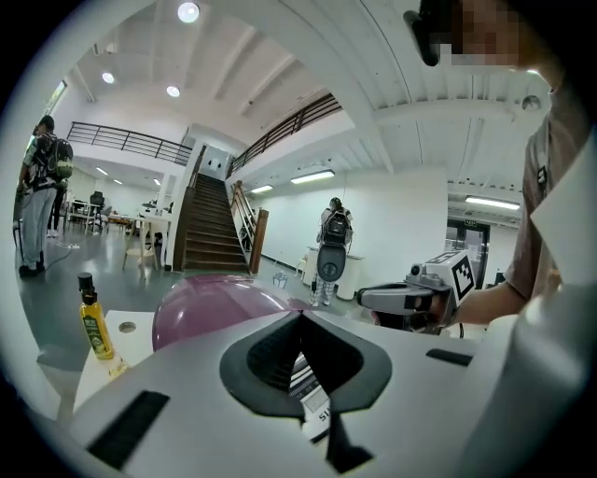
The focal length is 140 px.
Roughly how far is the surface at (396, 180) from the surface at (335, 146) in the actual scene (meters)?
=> 1.33 m
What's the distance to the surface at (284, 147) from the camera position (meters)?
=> 2.54 m
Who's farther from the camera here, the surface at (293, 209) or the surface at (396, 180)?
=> the surface at (293, 209)
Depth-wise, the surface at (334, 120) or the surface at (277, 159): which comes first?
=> the surface at (334, 120)
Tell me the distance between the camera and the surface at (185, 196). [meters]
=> 1.72 m
